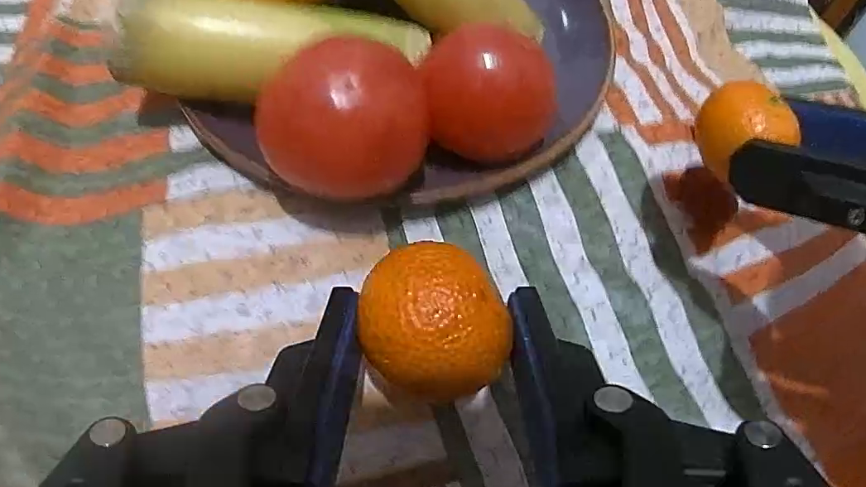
Check which of the cloth and the small mandarin is farther from the camera.
Answer: I think the cloth.
How wide is the small mandarin where the fingers would close on it? A rough figure will do.
Answer: Around 0.03 m across.
